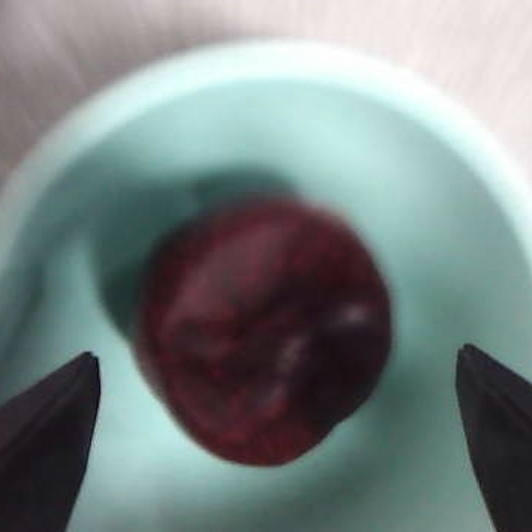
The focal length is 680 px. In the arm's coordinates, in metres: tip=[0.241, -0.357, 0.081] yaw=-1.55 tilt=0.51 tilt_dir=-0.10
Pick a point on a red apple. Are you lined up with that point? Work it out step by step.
Red apple: pixel (261, 339)
Where the gripper would land: (283, 364)
Gap right in the image ≈ -0.004 m
Gap up in the image ≈ 0.005 m
Image right, in the arm's axes = (cos(yaw), sin(yaw)) = (cos(-1.55), sin(-1.55)) = (0.021, -1.000)
Image up, in the arm's axes = (-sin(yaw), cos(yaw)) = (1.000, 0.021)
Move = gap right × image right + gap up × image up = -0.004 × (0.021, -1.000) + 0.005 × (1.000, 0.021) = (0.005, 0.004) m
Target = tip + move = (0.241, -0.357) + (0.005, 0.004) = (0.246, -0.353) m
Length of the move = √(0.005² + 0.004²) = 0.006 m
Lined up (within 0.02 m)? 0.006 < 0.02, so yes
